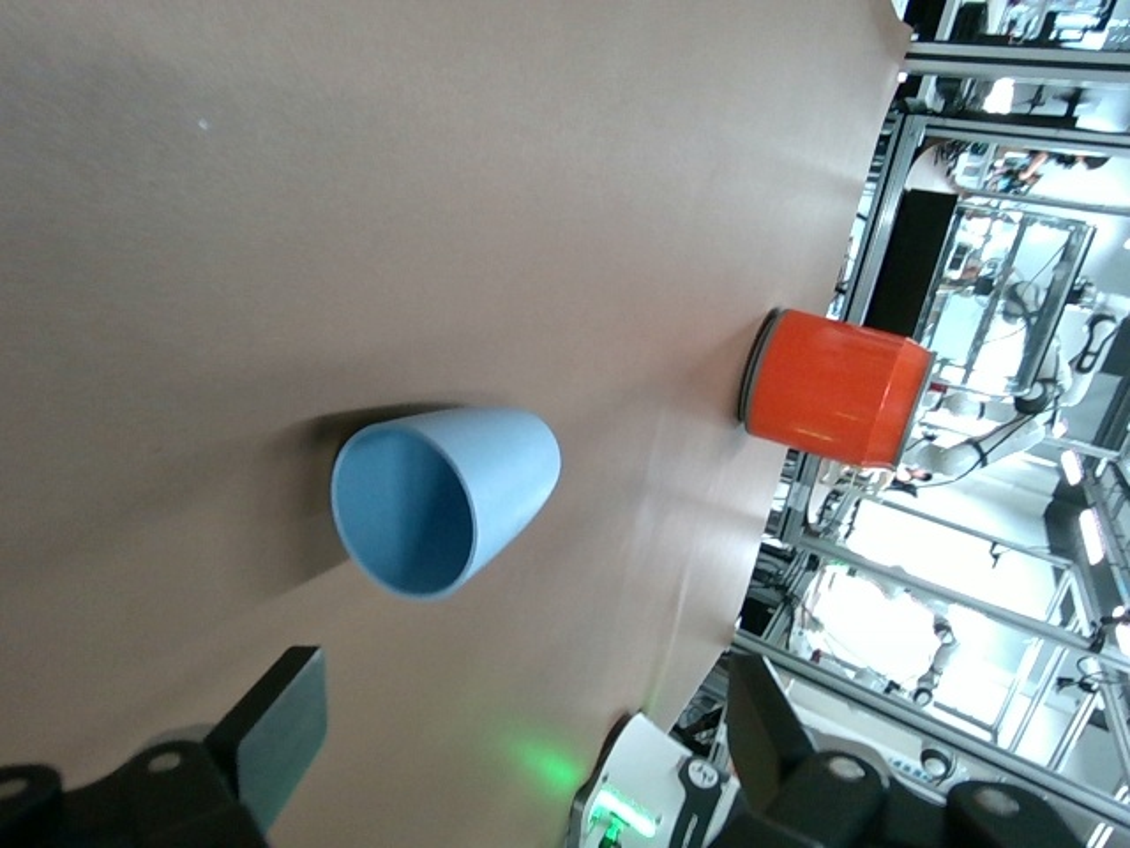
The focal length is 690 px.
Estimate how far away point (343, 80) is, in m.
0.244
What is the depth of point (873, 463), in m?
0.845
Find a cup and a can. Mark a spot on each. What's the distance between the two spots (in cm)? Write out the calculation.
Cup: pixel (444, 504), depth ≈ 34.0 cm
Can: pixel (834, 386), depth ≈ 82.6 cm
Offset across the image ≈ 39.3 cm
Depth offset = 82.6 - 34.0 = 48.6 cm
Total distance = √(offset across the image² + depth offset²) = √(39.3² + 48.6²) = 62.5 cm
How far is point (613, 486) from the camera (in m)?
0.601
